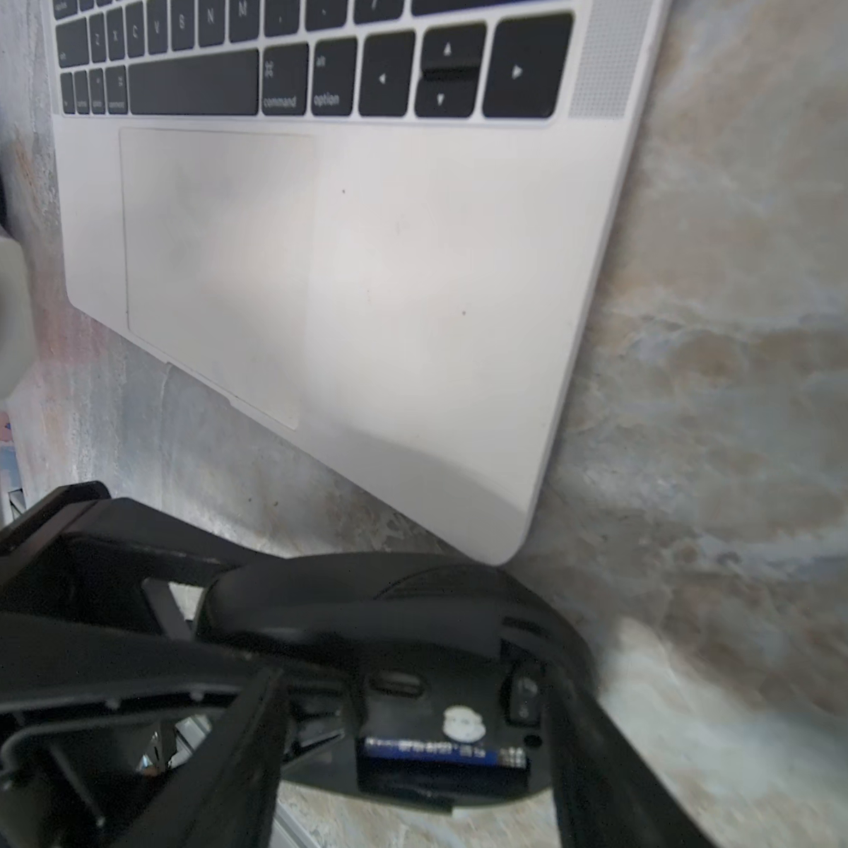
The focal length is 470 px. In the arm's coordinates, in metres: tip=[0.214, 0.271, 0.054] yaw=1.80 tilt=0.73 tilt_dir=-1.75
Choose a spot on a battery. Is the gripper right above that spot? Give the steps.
Battery: at (442, 755)
Spot straight below the gripper: (459, 661)
Offset right in the picture ≈ -0.005 m
Offset up in the picture ≈ -0.027 m
Picture right, in the arm's axes = (cos(yaw), sin(yaw)) = (cos(1.80), sin(1.80)) = (-0.227, 0.974)
Picture up, in the arm's axes = (-sin(yaw), cos(yaw)) = (-0.974, -0.227)
Move = offset right · picture right + offset up · picture up = -0.005 · (-0.227, 0.974) + (-0.027) · (-0.974, -0.227) = (0.027, 0.001) m
Target = tip + move = (0.214, 0.271) + (0.027, 0.001) = (0.241, 0.272) m
Length of the move = √(0.027² + 0.001²) = 0.027 m
Lined up (within 0.02 m)? 0.027 ≥ 0.02, so no
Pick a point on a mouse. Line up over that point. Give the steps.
Mouse: at (409, 610)
Spot straight below the gripper: (459, 661)
Offset right in the picture ≈ -0.010 m
Offset up in the picture ≈ 0.011 m
Picture right, in the arm's axes = (cos(yaw), sin(yaw)) = (cos(1.80), sin(1.80)) = (-0.227, 0.974)
Picture up, in the arm's axes = (-sin(yaw), cos(yaw)) = (-0.974, -0.227)
Move = offset right · picture right + offset up · picture up = -0.010 · (-0.227, 0.974) + 0.011 · (-0.974, -0.227) = (-0.008, -0.012) m
Target = tip + move = (0.214, 0.271) + (-0.008, -0.012) = (0.206, 0.259) m
Length of the move = √((-0.008)² + (-0.012)²) = 0.014 m
Already lined up (within 0.02 m)? 0.014 < 0.02, so yes
